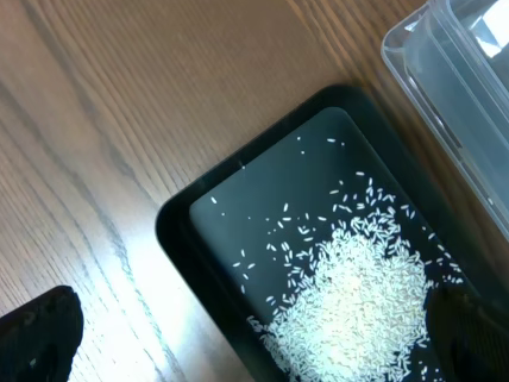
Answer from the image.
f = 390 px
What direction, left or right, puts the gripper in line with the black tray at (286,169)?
To bring the tool in line with the black tray at (286,169), nudge it right.

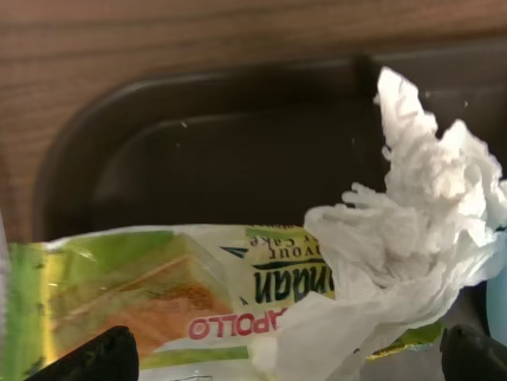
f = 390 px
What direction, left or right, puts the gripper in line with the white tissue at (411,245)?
To bring the tool in line with the white tissue at (411,245), nudge it right.

